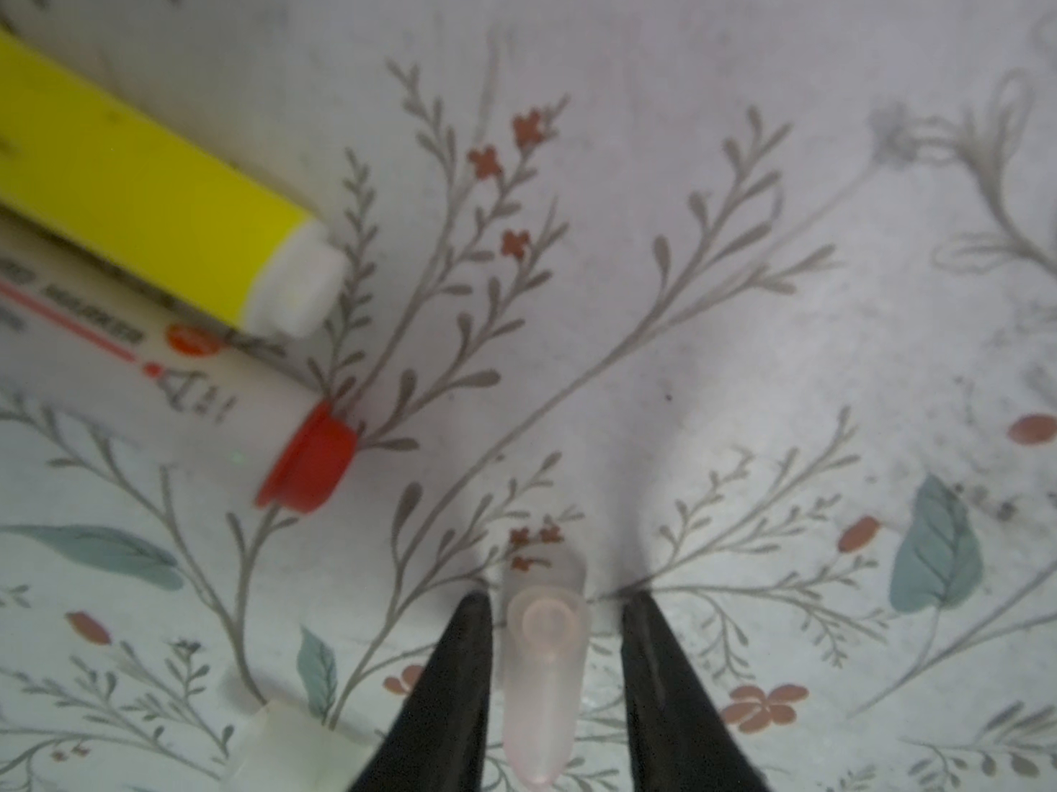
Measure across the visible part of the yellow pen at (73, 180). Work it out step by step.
Real size ≈ 1.5 cm
Edge pixels: (46, 227), (121, 101)
Apparent size = √((121 − 46)² + (227 − 101)²) = 147 px
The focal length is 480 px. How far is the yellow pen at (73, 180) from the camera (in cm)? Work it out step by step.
Depth = focal length × real size ÷ apparent size = 480 × 1.5 ÷ 147 = 4.9 cm
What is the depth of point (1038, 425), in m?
0.076
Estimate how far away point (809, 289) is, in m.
0.068
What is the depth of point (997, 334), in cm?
7.0
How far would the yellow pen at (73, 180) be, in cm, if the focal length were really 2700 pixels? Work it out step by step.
Depth = focal length × real size ÷ apparent size = 2700 × 1.5 ÷ 147 = 27.6 cm
